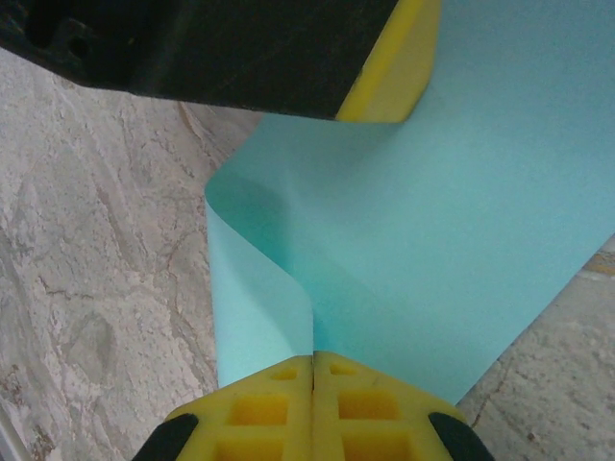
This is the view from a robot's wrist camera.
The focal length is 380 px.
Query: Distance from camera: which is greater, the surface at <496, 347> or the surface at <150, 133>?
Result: The surface at <150, 133>
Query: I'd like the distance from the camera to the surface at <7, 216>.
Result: 20.9 cm
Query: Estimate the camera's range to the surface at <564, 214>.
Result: 8.5 cm
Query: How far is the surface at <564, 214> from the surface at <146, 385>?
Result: 15.1 cm
